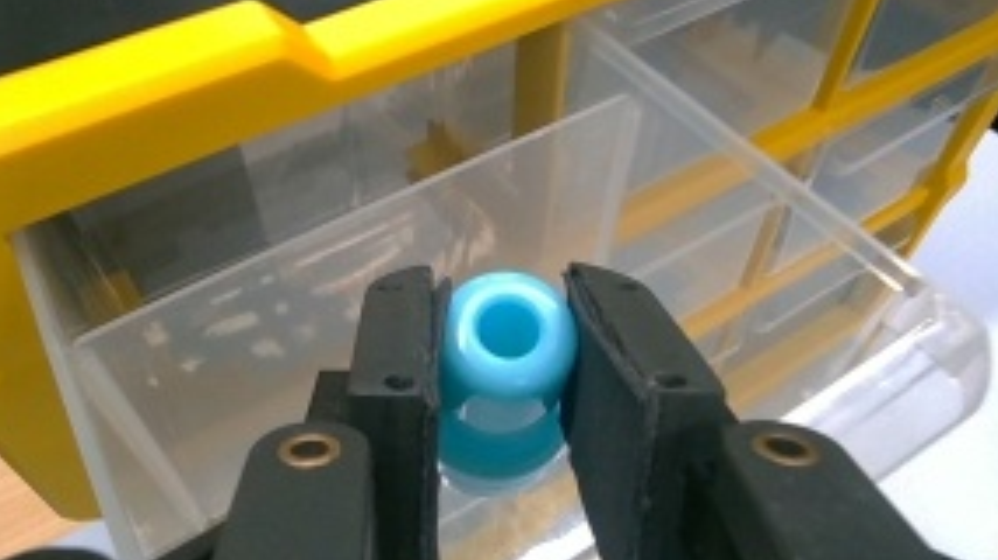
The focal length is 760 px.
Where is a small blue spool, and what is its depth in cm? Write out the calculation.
Position in the image: (509, 323)
Opposite edges: (509, 274), (509, 488)
Size in pixels = 488 - 274 = 214 px
Physical size: about 2.7 cm
Depth = focal length * physical size / size in pixels = 760 * 2.7 / 214 = 9.6 cm
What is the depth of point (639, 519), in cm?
7.7
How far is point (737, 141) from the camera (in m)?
0.134
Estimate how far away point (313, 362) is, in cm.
14.9
